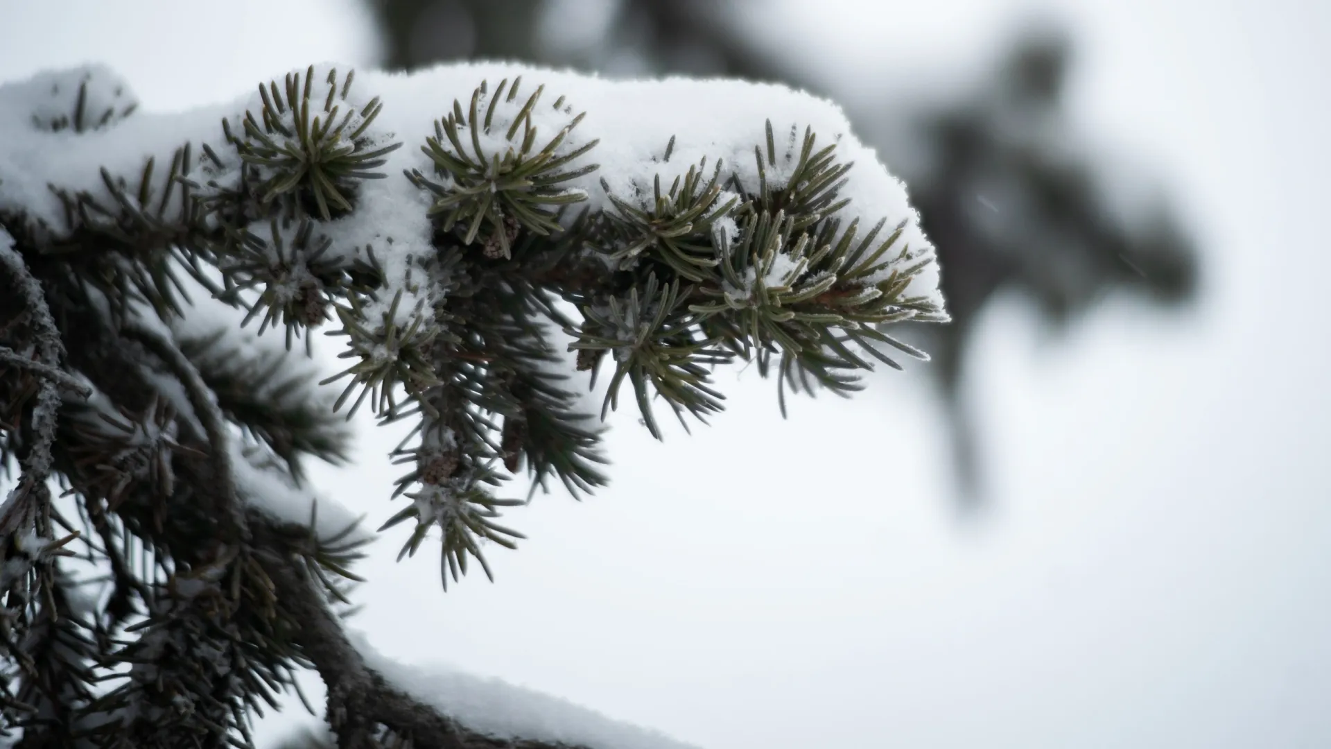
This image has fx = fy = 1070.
Find the distance between the small twig at x=204, y=416 and the camera. I need it in centimeters.
Answer: 33.8
